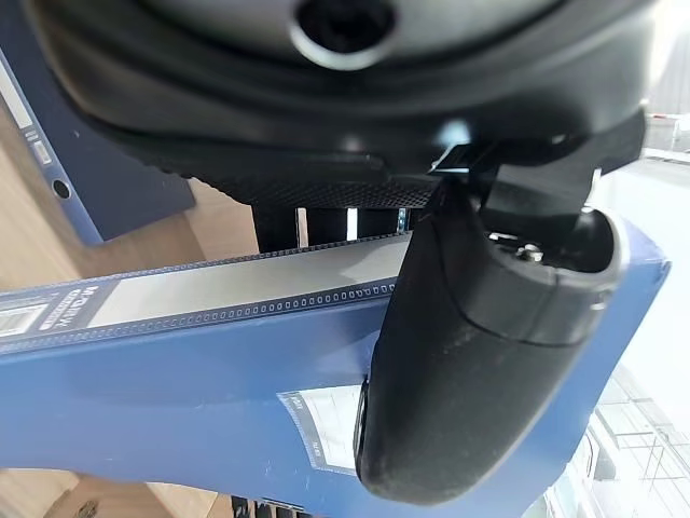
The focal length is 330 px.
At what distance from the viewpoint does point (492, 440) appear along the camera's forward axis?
73mm

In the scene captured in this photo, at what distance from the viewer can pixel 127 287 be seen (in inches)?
4.57

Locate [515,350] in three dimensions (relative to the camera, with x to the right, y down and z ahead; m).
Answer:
(0.028, 0.014, 0.059)

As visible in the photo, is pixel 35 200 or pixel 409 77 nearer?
pixel 409 77

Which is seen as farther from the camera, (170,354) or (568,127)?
(170,354)

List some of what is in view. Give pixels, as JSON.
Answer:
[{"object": "folder", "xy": [194, 366]}]

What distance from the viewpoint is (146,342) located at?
0.334ft

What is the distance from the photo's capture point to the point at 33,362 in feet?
0.35

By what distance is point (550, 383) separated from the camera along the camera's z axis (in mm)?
62

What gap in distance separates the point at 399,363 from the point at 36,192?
1.825 ft

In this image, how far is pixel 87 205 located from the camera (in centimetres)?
45.0

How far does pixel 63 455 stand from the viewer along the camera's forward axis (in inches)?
5.93

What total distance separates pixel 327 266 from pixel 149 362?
6.7 centimetres

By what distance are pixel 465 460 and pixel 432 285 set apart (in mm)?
45

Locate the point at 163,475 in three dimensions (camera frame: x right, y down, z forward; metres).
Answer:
(-0.094, 0.097, 0.156)

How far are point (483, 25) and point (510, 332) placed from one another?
0.151 feet

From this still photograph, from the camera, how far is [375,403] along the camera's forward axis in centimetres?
8.5

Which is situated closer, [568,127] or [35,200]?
[568,127]
